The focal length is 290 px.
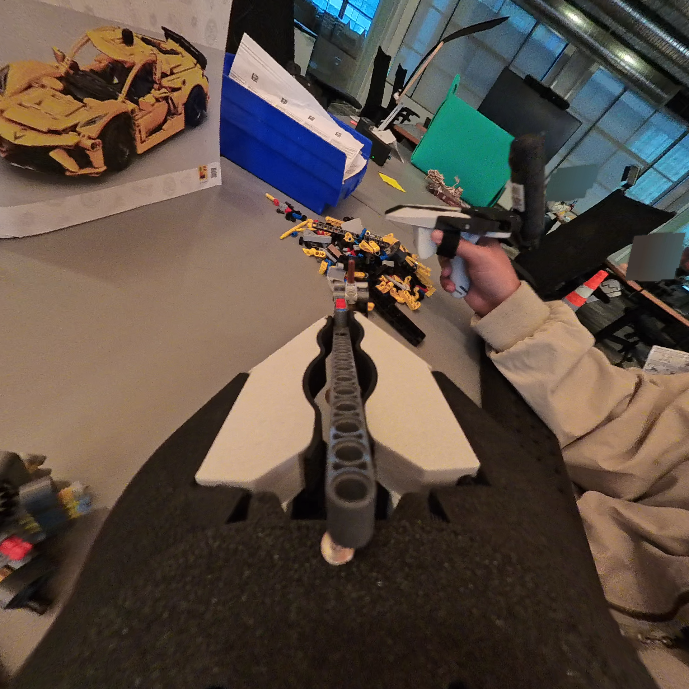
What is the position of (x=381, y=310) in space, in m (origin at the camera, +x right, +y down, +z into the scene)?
(0.047, -0.043, 0.368)

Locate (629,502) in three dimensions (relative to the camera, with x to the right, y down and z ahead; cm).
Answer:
(32.1, 17.8, 32.5)

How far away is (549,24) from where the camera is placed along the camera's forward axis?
14.255 ft

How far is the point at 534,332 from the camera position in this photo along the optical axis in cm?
35.9

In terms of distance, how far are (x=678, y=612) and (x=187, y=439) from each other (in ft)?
1.258

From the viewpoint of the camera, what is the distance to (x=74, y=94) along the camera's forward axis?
20.7cm

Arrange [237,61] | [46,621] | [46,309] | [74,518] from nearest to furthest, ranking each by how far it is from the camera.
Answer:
[46,621]
[74,518]
[46,309]
[237,61]

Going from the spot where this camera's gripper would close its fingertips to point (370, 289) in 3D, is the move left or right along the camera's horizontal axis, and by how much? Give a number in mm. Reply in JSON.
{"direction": "right", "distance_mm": 34}

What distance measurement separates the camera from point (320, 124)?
541 mm

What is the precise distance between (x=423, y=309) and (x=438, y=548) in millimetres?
414

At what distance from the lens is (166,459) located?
0.222 ft

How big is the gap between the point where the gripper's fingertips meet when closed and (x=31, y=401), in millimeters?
180

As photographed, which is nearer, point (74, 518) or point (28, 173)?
point (74, 518)

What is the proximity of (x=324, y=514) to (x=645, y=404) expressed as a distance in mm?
402

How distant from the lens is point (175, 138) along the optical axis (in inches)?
12.09

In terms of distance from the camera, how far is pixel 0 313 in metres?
0.181

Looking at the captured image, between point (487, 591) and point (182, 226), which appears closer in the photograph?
point (487, 591)

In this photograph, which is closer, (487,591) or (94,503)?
(487,591)

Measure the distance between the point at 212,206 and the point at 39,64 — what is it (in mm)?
183

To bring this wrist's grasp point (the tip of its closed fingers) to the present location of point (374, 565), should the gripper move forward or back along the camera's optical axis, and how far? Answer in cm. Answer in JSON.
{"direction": "back", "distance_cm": 10.5}

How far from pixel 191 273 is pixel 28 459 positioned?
0.195 metres

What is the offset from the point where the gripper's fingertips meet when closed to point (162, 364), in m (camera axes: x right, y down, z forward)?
(-0.131, 0.029, 0.054)

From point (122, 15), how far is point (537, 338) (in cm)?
47.8

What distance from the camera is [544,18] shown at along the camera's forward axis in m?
4.330

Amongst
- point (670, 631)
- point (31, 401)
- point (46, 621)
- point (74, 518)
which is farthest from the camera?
point (670, 631)

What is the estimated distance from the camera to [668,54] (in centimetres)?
357.4

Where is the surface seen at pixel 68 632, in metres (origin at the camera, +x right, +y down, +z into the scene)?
(-0.042, 0.043, 0.043)
